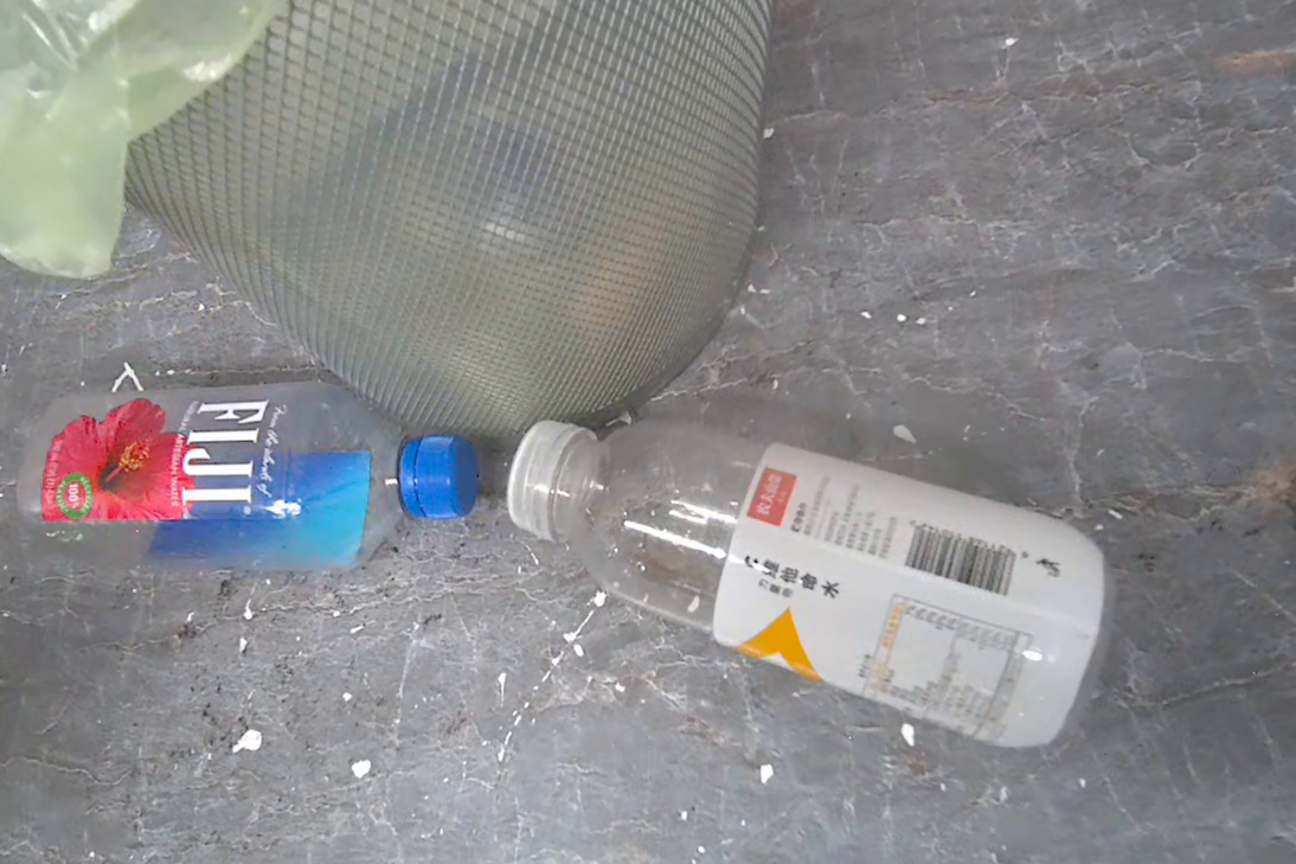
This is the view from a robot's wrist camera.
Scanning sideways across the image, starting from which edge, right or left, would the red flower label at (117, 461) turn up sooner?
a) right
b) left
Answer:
b
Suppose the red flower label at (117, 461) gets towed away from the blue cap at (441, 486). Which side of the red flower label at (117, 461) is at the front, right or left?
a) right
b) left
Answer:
b
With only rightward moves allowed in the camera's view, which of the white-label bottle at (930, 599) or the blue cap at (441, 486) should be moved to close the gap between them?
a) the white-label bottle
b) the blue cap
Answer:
b
